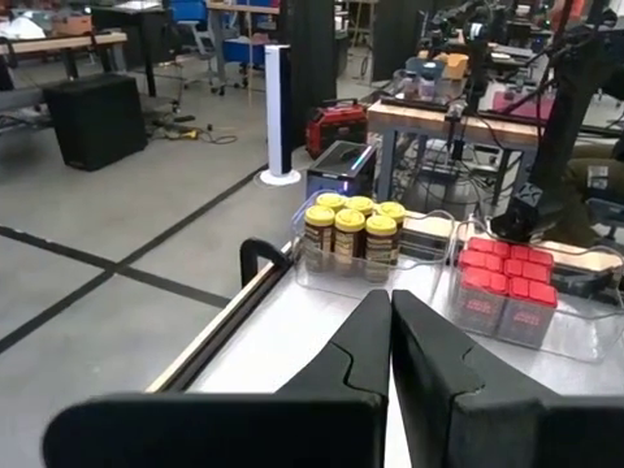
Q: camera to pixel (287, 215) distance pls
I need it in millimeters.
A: 2685 mm.
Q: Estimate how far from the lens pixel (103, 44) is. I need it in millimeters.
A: 3289 mm.
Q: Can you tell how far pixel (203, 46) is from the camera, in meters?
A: 5.188 m.
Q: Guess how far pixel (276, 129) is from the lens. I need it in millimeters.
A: 2994 mm.
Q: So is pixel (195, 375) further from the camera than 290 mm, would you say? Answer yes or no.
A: Yes.
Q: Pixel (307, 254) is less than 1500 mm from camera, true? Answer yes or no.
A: Yes.
